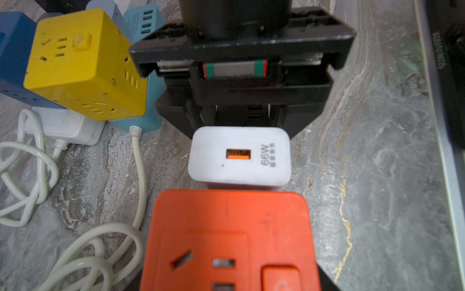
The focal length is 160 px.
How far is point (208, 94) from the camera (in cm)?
8.7
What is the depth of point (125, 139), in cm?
19.7
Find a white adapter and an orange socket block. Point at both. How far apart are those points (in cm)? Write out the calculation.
White adapter: pixel (236, 156), depth ≈ 7.8 cm
Orange socket block: pixel (228, 239), depth ≈ 5.7 cm
Difference across the image ≈ 2.7 cm
Depth difference = 7.8 − 5.7 = 2.1 cm
Distance = √(difference across the image² + depth difference²) = √(2.7² + 2.1²) = 3.4 cm
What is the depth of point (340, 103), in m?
0.173
